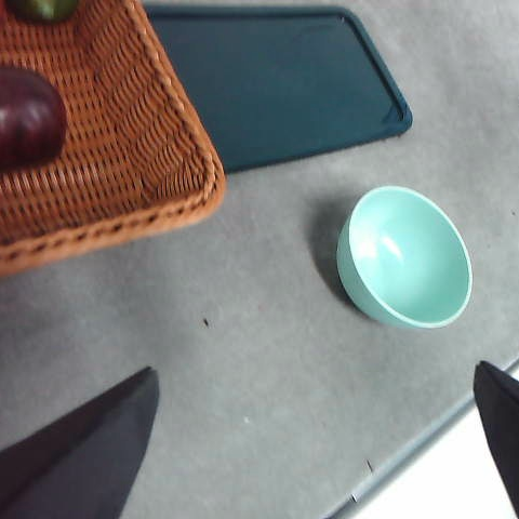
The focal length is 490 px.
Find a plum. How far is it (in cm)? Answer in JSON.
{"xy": [8, 114], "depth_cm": 26.7}
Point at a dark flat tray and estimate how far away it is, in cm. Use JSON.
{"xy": [278, 81], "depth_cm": 46.6}
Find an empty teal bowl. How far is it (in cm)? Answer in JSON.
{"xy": [406, 256], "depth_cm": 45.0}
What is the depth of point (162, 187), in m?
0.340
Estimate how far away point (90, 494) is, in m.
0.093
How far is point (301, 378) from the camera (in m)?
0.364
